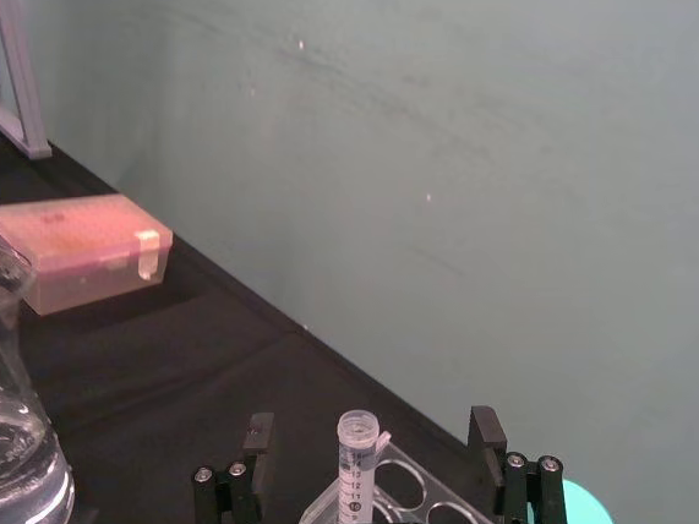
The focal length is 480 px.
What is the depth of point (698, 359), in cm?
59.4
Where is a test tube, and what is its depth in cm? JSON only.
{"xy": [358, 426], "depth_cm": 21.1}
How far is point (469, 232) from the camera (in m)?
0.723
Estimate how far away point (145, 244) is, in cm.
41.0
